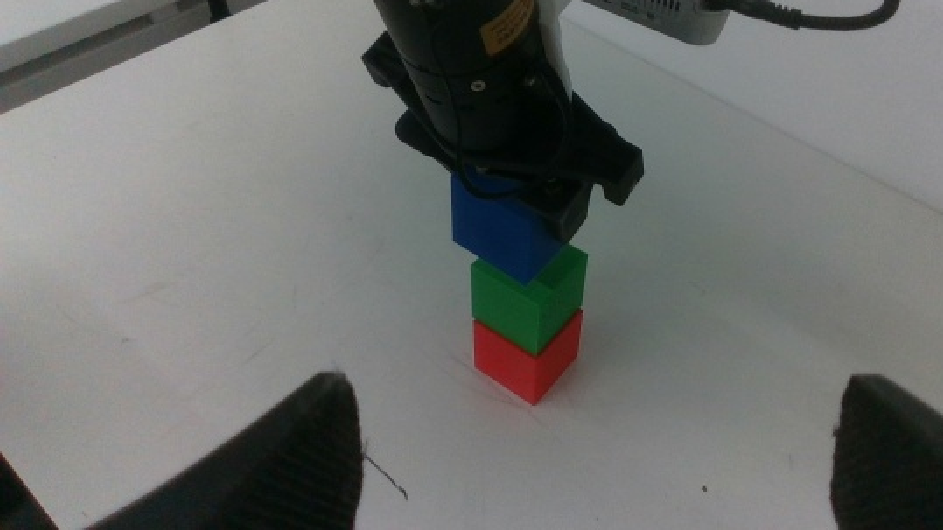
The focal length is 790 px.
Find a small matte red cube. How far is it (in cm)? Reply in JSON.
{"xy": [527, 373], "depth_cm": 49.1}
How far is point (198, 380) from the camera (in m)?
0.50
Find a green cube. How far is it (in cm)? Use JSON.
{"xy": [527, 312], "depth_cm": 45.4}
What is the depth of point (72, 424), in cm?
47.6
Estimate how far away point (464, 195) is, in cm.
40.7
